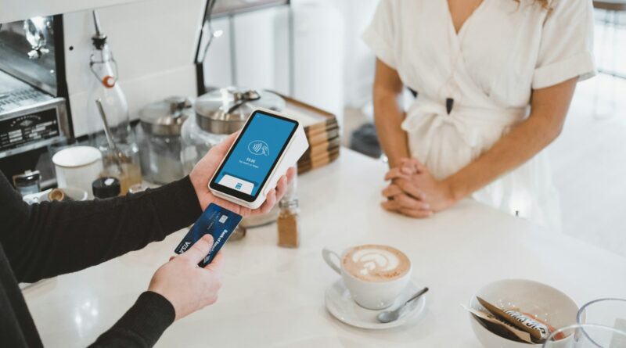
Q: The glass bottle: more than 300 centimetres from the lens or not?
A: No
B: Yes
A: A
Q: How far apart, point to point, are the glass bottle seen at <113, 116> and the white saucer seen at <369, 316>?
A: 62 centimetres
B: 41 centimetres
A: A
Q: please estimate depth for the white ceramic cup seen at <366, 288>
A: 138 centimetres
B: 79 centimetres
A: A
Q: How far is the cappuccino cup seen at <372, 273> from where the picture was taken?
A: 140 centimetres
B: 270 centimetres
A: A
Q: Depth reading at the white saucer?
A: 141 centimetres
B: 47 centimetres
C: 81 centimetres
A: A
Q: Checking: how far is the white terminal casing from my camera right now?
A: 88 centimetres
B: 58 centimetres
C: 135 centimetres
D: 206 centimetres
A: C
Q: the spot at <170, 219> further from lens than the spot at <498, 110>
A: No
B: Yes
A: A
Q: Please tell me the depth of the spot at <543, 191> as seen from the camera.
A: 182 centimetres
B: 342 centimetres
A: A
